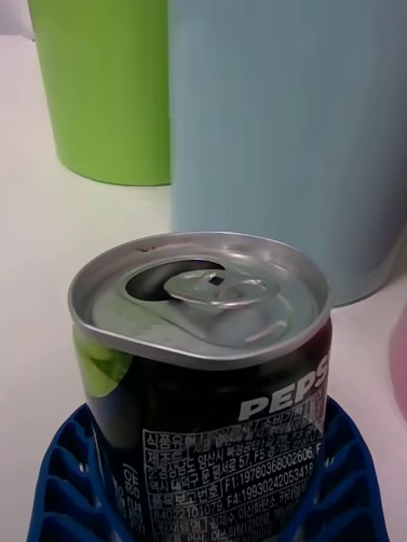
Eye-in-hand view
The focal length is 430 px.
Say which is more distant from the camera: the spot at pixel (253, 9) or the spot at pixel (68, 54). the spot at pixel (68, 54)
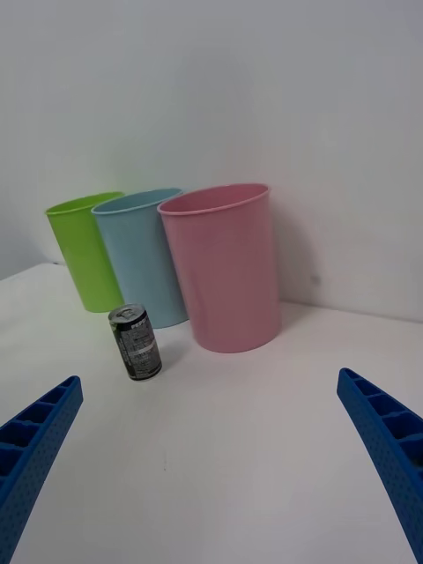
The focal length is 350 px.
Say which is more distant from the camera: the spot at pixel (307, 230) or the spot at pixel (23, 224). the spot at pixel (23, 224)
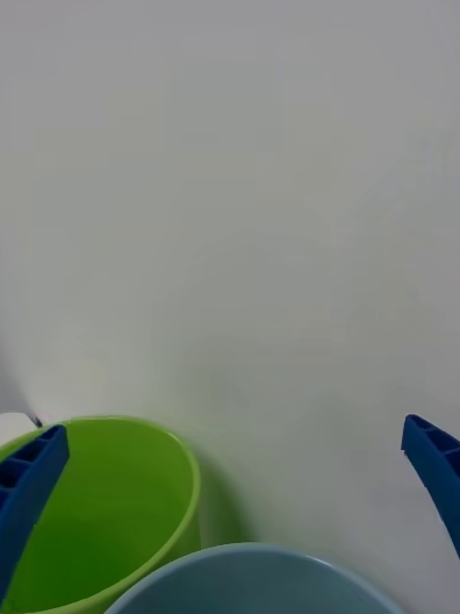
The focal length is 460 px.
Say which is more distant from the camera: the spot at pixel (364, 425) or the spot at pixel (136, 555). the spot at pixel (136, 555)
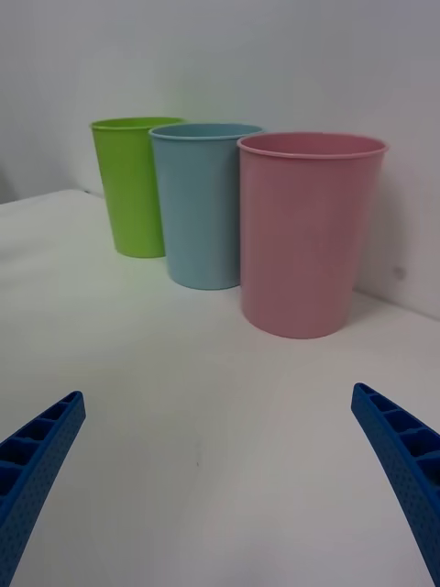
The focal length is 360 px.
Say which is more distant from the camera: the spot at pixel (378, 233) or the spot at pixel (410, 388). the spot at pixel (378, 233)
